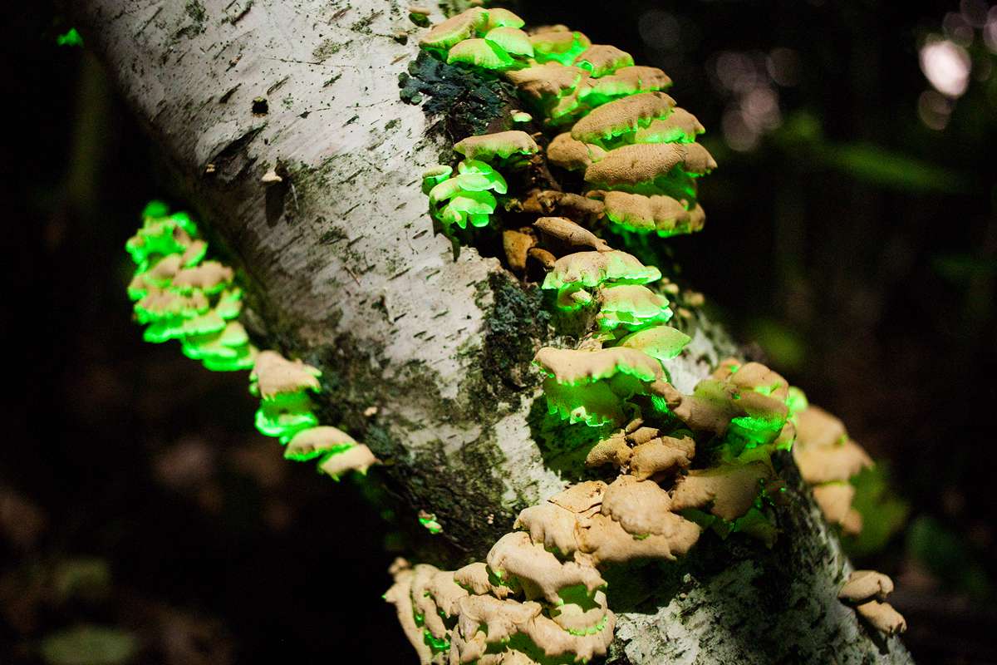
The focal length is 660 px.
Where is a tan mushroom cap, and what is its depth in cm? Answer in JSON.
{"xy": [648, 164], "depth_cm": 12.6}
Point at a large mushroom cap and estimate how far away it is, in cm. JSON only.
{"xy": [622, 116], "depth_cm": 12.5}
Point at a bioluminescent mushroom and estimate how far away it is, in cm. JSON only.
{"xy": [651, 214], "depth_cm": 12.8}
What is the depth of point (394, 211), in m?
0.131
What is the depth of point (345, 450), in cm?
14.1
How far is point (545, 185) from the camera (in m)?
0.136
